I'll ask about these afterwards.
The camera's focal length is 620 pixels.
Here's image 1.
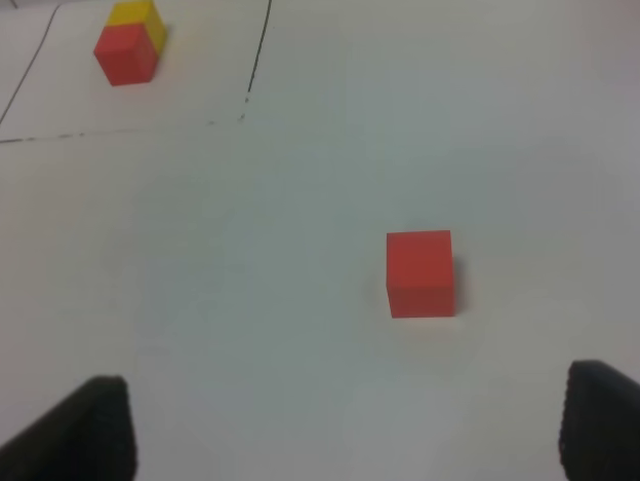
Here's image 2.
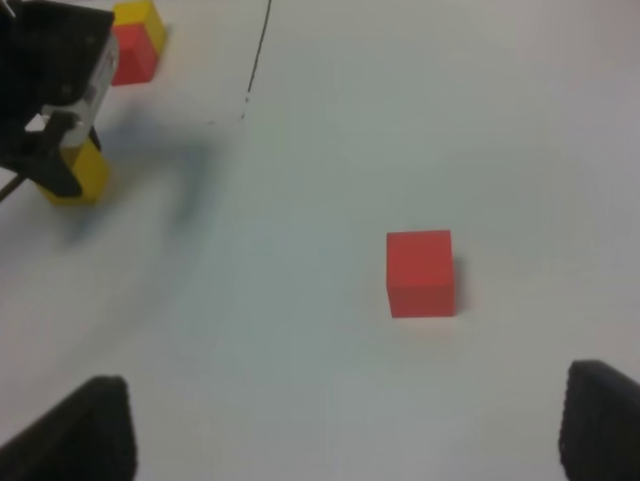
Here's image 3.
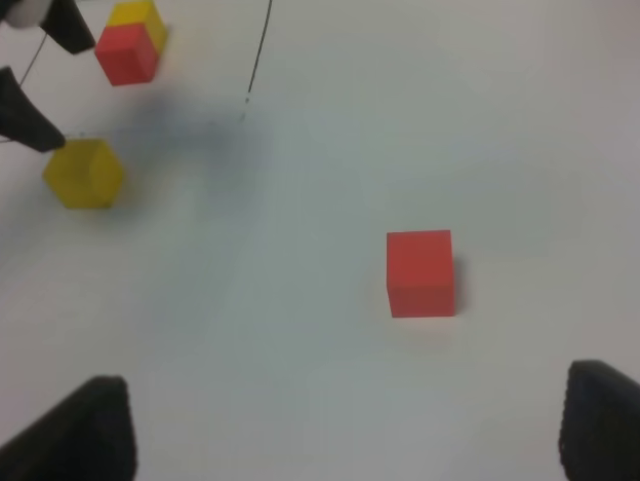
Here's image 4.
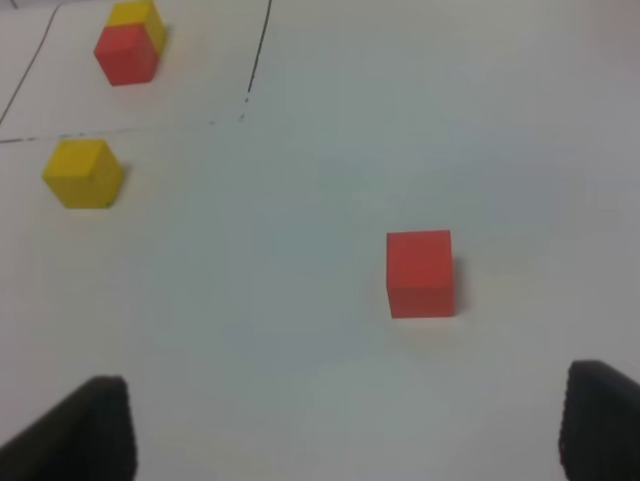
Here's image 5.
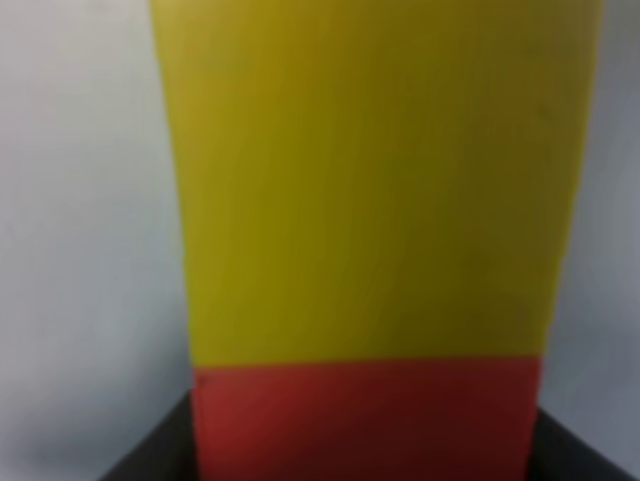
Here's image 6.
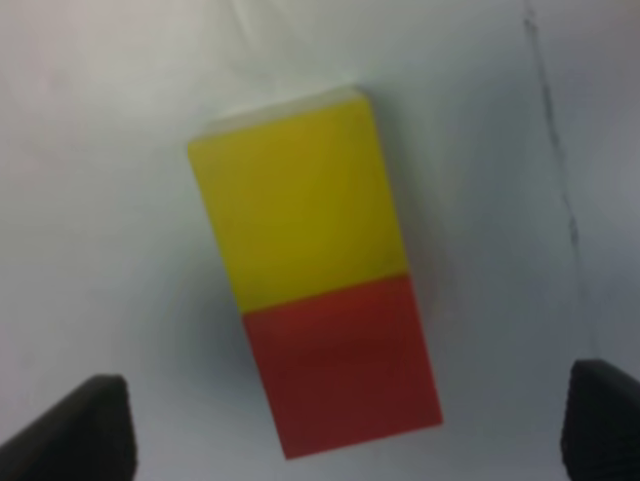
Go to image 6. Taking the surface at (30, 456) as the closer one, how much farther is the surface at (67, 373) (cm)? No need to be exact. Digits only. 9
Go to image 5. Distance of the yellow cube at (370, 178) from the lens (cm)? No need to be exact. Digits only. 8
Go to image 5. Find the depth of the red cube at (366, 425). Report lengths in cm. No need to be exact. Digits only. 9
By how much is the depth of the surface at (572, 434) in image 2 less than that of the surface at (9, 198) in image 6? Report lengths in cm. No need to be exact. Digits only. 4
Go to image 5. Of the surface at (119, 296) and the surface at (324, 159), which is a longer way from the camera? surface at (119, 296)
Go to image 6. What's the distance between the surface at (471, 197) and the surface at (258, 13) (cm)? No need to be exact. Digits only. 7
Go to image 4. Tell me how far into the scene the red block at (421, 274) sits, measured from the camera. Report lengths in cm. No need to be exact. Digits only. 37
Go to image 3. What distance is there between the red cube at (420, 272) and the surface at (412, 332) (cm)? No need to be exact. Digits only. 4
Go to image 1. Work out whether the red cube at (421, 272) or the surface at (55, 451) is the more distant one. red cube at (421, 272)
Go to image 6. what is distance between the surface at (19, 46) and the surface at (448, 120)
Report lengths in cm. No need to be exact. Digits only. 11
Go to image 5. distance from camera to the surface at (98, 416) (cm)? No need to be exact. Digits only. 10
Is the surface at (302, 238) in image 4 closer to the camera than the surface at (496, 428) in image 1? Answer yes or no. no
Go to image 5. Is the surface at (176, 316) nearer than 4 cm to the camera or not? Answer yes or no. no
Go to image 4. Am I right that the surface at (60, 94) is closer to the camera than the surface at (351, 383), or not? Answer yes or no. no
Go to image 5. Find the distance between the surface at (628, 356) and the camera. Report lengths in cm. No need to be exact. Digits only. 11
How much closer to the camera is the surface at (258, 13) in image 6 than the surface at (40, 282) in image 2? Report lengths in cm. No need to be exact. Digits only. 31
